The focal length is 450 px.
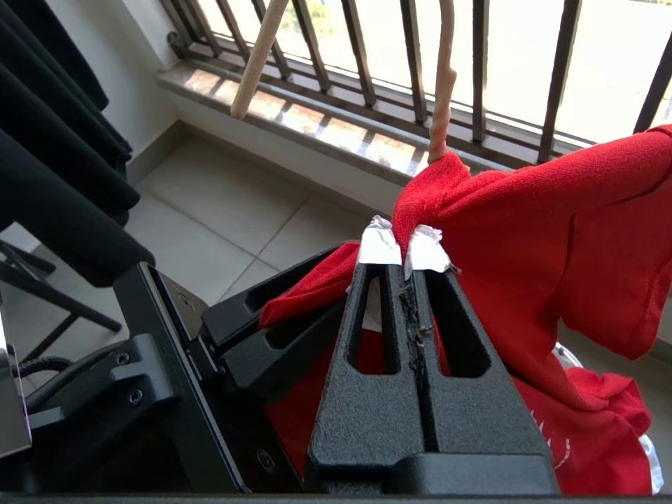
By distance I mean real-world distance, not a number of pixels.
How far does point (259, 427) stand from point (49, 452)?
7.4cm

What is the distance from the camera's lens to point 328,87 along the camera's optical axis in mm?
1043

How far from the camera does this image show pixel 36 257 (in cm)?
143.1

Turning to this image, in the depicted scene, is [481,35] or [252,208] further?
[252,208]

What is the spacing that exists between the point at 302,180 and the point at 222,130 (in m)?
0.333

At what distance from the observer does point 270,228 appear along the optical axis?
1333 mm

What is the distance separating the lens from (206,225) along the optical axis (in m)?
1.411

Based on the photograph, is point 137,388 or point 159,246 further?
point 159,246

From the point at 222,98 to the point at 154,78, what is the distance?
0.326 meters

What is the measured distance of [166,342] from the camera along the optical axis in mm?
177

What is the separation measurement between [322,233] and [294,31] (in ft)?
1.677

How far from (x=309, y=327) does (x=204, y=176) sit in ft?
4.758

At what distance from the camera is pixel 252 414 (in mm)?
188

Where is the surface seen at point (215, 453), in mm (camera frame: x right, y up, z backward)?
(-41, -68, -155)

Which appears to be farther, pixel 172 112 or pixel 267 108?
pixel 172 112

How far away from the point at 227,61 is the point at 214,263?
0.558m

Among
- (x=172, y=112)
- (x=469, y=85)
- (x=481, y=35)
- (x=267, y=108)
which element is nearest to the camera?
(x=481, y=35)

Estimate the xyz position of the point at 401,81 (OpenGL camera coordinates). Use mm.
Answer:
(138, 357, -945)

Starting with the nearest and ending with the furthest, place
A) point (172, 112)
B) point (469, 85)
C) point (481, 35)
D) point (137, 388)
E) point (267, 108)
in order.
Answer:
point (137, 388) → point (481, 35) → point (469, 85) → point (267, 108) → point (172, 112)

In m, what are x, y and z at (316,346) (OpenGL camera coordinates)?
(-0.008, -0.038, -0.185)

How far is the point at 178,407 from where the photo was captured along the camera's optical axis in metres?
0.166

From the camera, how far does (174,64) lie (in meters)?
1.390

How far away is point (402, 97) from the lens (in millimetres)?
950
